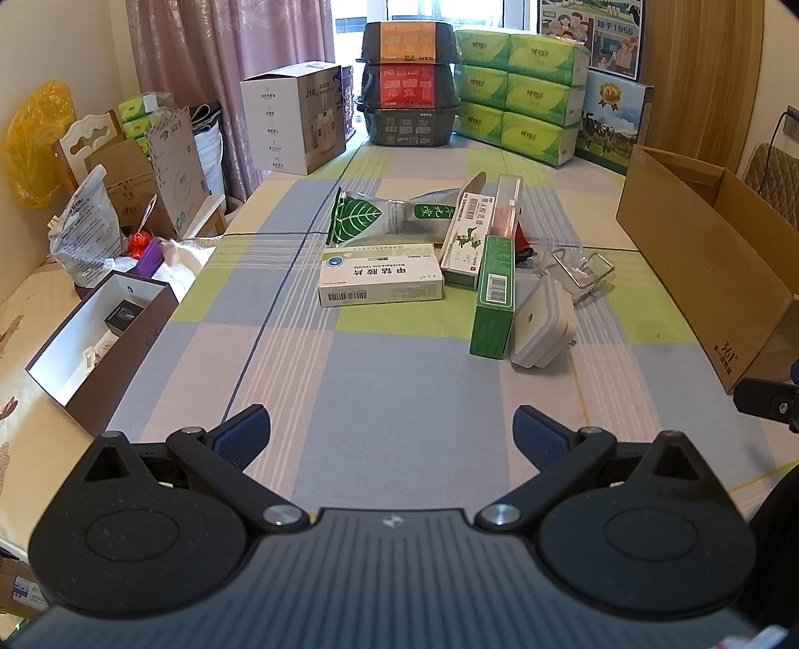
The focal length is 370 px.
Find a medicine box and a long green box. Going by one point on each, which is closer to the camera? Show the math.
Medicine box: pixel (403, 271), depth ~ 36.5 cm
Long green box: pixel (495, 289), depth ~ 29.3 cm
Comparison: 29.3 < 36.5
Closer: long green box
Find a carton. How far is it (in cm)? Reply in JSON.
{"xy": [700, 248], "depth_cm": 29.6}
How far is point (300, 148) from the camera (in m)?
0.57
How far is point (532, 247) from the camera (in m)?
0.41
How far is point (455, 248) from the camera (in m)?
0.38
